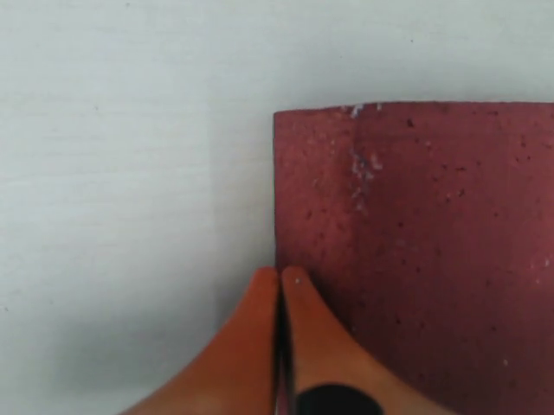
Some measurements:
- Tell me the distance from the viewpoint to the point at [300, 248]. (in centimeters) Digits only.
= 11.8
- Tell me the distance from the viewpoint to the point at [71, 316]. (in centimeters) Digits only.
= 12.1
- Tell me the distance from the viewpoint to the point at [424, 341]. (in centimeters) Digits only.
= 9.9
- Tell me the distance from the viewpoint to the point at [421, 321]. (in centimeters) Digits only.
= 9.8
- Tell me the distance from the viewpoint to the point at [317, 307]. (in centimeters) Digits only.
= 9.2
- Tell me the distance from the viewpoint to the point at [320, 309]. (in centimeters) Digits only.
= 9.1
